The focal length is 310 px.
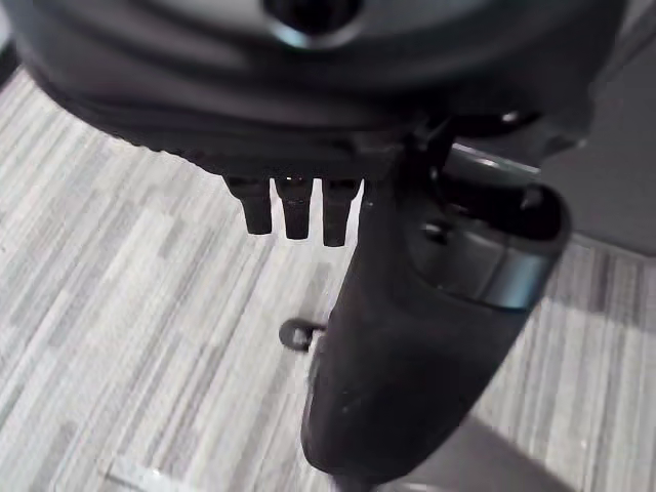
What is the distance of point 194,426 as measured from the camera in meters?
0.588

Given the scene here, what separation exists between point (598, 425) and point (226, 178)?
83.0 cm

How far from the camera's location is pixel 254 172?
0.227ft

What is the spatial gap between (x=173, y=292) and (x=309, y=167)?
2.266 ft

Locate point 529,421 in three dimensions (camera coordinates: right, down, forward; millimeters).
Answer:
(388, 315, 604)

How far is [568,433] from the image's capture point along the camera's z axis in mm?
599

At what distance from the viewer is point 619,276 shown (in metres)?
0.692

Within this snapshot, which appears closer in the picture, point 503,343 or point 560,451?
point 503,343

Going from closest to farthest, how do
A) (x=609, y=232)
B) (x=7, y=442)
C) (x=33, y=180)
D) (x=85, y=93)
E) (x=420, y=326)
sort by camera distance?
(x=85, y=93) → (x=420, y=326) → (x=609, y=232) → (x=7, y=442) → (x=33, y=180)

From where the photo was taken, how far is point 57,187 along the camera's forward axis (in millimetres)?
747

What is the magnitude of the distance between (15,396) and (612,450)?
1163mm

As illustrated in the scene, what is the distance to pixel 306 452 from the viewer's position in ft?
0.684

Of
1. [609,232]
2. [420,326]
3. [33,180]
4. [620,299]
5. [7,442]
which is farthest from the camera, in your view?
[33,180]

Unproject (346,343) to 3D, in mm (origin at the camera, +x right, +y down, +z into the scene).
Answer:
(6, 28, 101)

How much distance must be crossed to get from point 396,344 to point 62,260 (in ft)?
2.815

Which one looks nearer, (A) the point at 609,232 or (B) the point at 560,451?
(A) the point at 609,232

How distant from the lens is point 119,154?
778 mm

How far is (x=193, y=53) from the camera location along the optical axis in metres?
0.040

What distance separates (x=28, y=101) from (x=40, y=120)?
0.085 metres

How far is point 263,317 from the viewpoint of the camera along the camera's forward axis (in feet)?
2.137

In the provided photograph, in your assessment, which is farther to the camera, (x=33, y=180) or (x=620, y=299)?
(x=33, y=180)

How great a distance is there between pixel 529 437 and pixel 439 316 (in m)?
0.713

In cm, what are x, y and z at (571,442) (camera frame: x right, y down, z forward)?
(46.5, 35.1, 59.5)
